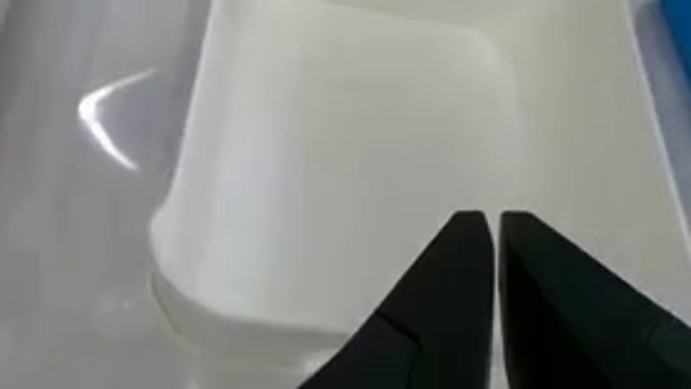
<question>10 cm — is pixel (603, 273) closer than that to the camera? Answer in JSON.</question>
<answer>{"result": true}</answer>
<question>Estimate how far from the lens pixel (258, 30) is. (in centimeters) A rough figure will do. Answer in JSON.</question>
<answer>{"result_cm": 36}</answer>
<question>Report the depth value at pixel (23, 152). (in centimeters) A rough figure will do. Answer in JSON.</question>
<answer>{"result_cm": 31}</answer>
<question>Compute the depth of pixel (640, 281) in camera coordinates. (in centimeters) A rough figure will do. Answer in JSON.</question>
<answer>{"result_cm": 24}</answer>
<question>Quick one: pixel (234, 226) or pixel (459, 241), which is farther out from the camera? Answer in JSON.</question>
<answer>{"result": "pixel (234, 226)"}</answer>
